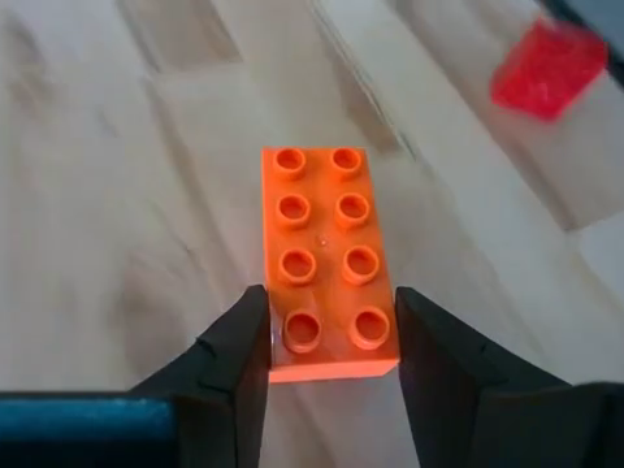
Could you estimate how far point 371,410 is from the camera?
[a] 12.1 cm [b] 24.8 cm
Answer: [a]
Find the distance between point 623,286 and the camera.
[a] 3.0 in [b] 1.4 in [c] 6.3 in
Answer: [c]
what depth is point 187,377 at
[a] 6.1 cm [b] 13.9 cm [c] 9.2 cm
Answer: [a]
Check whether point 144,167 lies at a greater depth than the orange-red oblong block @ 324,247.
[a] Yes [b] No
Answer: [a]
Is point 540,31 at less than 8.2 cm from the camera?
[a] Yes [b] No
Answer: [b]
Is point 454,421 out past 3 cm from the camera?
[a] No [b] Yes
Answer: [b]
